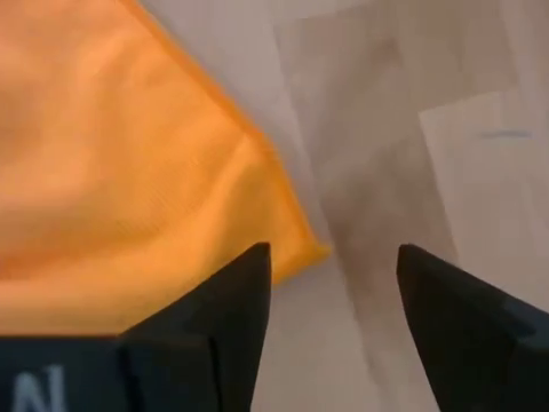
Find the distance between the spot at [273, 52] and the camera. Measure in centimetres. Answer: about 14.7 centimetres
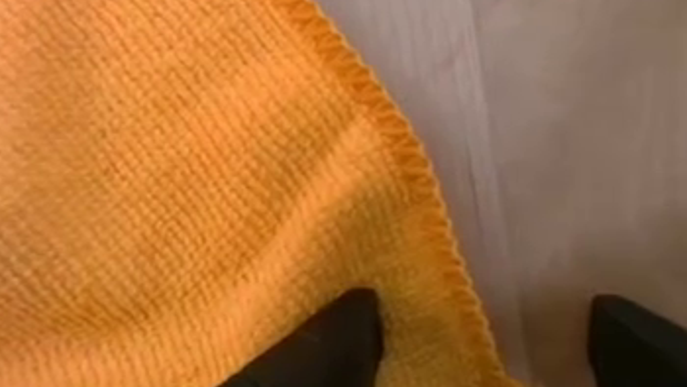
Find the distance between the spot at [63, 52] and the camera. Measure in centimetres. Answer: about 10.4 centimetres
